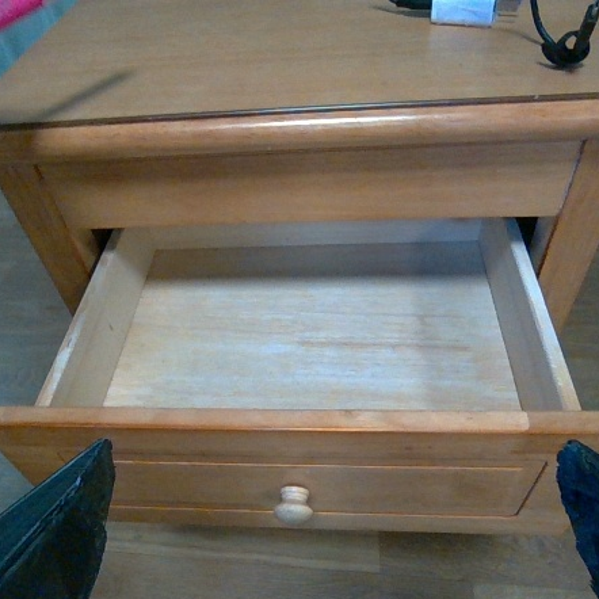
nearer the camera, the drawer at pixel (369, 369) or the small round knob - The small round knob.
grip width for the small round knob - 2.2 centimeters.
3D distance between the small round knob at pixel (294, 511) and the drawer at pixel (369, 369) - 15.0 centimeters.
